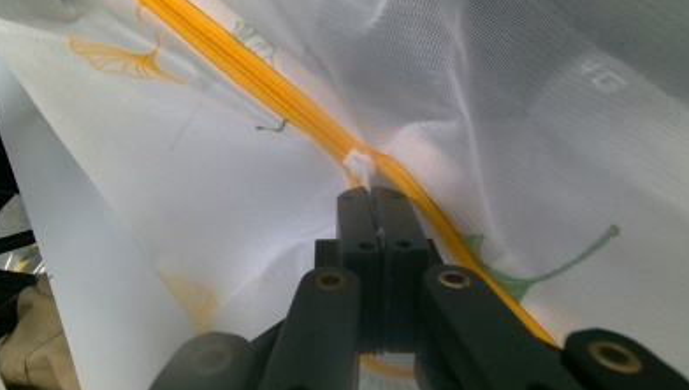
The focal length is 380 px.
1. what depth is the orange zipper near (253,72) at
In mm, please. Digits only.
169
2. Please compare the spot at (350,260) and the spot at (264,34) and say which is nearer to the camera.
spot at (350,260)
3. Is the camera closer to the spot at (563,36) than to the spot at (262,51)?
yes
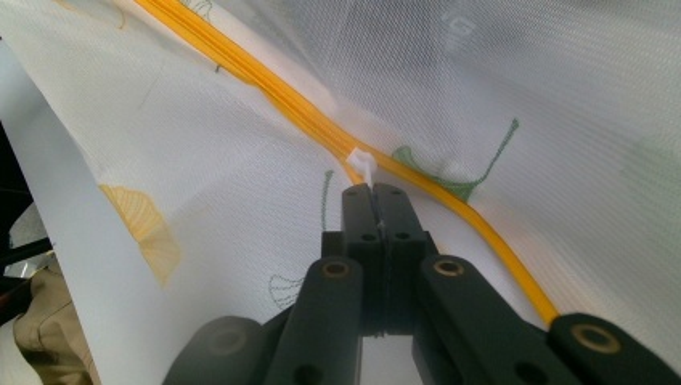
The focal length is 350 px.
4. what depth is the zipper near (280,89) at
In mm, please. Digits only.
172
5. Please compare the spot at (458,92) and the spot at (641,111) and say which is nearer to the camera.
spot at (641,111)
6. Is the camera closer to the spot at (69,198) than to the spot at (548,271)?
no
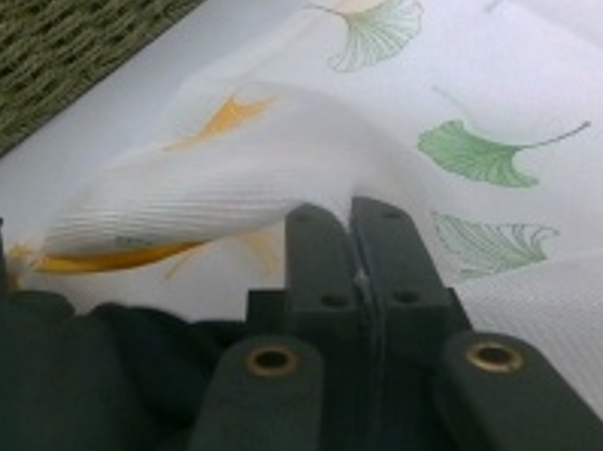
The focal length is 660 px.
7. what depth is the spot at (419,77) at
In mm, please. Digits only.
272
8. Please compare the spot at (256,52) and the spot at (586,337) and say which is nearer to the camera.
spot at (586,337)
9. Is the camera closer to the spot at (16,107) than to the spot at (543,83)?
no
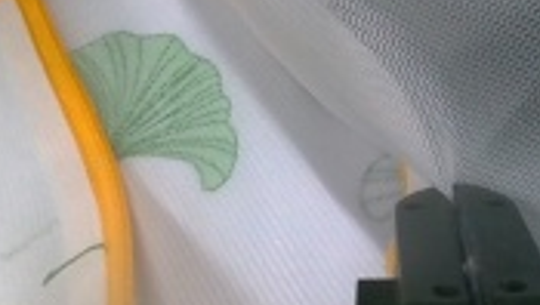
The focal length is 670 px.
10. what depth is the spot at (4,1) at
In mm, please. Digits only.
185
11. Please compare the spot at (223,13) and the spot at (371,41) and say which is nearer to the camera.
spot at (371,41)
12. Is the camera closer to the zipper near (84,143) than to the spot at (337,115)?
no
